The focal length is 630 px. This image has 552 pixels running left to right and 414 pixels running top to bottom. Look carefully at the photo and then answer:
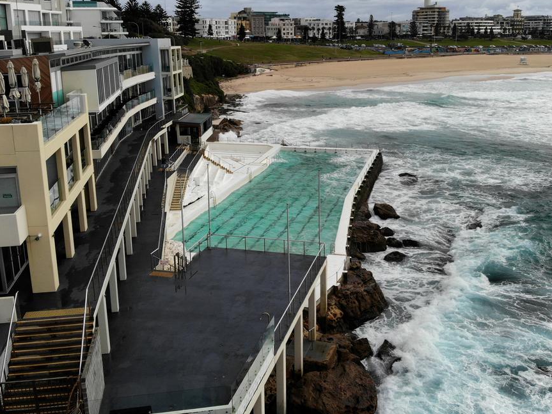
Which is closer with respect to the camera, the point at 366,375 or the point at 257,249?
the point at 366,375

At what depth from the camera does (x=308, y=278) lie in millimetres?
22197

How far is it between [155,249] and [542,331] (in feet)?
55.3

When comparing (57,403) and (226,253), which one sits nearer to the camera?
(57,403)

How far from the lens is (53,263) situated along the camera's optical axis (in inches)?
737

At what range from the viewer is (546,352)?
25196 millimetres

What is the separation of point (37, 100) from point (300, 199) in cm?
2076

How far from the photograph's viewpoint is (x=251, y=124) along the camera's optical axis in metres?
77.5

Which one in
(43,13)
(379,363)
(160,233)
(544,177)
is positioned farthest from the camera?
(43,13)

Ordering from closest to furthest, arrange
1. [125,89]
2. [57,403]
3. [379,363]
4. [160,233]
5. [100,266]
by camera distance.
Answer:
1. [57,403]
2. [100,266]
3. [379,363]
4. [160,233]
5. [125,89]

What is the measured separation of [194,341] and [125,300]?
178 inches

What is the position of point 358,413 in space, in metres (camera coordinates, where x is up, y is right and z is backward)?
(-6.59, 2.63, -20.00)

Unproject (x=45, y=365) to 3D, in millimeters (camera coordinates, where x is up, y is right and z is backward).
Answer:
(-4037, -5877, -15836)

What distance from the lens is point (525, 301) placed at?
97.0 ft

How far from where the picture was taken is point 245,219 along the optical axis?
3709 centimetres

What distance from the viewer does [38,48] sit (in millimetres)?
33266

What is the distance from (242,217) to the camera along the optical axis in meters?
37.6

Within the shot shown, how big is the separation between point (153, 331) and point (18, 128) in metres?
7.22

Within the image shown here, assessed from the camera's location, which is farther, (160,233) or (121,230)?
(160,233)

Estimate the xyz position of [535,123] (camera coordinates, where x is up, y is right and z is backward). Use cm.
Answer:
(1036, 3230, -7931)

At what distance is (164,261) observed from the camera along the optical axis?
1007 inches

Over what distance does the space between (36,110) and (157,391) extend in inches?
463

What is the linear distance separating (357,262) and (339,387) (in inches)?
434
